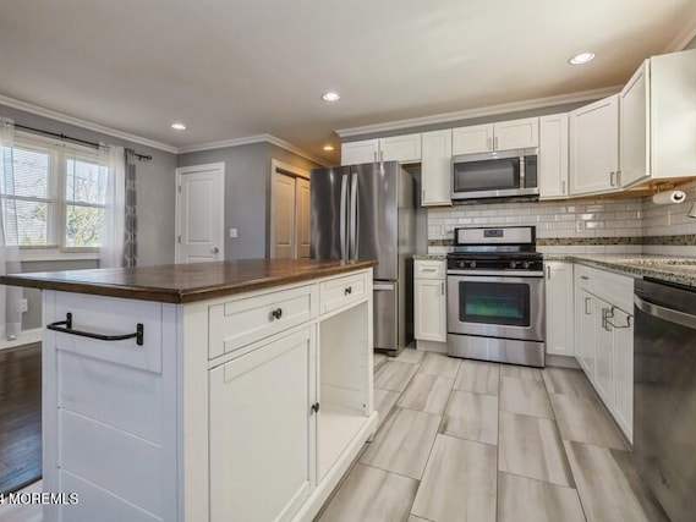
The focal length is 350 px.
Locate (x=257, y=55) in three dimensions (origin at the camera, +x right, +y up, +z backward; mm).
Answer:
(-662, 1505, -2539)

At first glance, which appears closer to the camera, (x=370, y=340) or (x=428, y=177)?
(x=370, y=340)

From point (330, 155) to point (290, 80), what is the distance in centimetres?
246

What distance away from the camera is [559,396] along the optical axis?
231 centimetres

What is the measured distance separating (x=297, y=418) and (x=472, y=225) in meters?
2.90

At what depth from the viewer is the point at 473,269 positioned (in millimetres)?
3025

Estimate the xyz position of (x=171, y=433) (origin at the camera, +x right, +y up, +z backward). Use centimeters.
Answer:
(-40, -39, -79)

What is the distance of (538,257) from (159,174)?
15.5 ft

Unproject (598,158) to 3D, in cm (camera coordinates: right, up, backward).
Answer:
(196, 80, -270)

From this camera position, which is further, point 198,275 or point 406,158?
point 406,158

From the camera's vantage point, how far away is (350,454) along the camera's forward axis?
1.56 meters

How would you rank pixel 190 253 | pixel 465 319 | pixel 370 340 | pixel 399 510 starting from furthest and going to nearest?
pixel 190 253 → pixel 465 319 → pixel 370 340 → pixel 399 510

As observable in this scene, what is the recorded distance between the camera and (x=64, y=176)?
3732 mm

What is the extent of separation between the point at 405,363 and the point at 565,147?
2.32 meters

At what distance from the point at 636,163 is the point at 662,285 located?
1.46 m

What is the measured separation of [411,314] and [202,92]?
2910mm

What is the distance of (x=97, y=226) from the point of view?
4055mm

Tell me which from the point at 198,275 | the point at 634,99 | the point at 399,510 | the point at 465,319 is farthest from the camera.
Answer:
the point at 465,319

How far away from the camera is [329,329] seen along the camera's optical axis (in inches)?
75.5

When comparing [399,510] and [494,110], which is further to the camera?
[494,110]

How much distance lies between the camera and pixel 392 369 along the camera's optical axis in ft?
9.45

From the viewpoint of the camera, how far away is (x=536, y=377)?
8.82 feet

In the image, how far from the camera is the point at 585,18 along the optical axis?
2.11 meters
